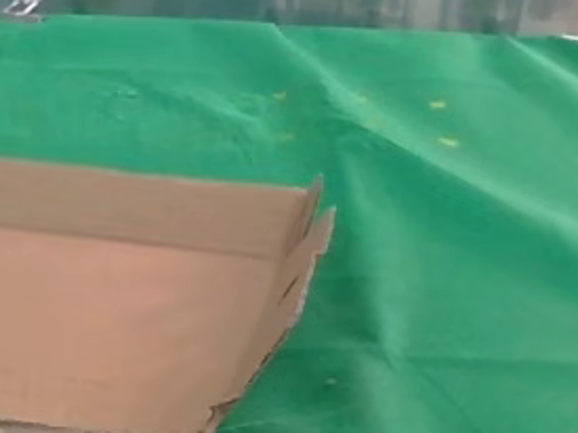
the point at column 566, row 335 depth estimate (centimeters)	38
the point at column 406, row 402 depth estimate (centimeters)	34
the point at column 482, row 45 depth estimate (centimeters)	70
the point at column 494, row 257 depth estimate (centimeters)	43
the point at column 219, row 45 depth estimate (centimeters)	67
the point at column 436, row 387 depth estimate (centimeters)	35
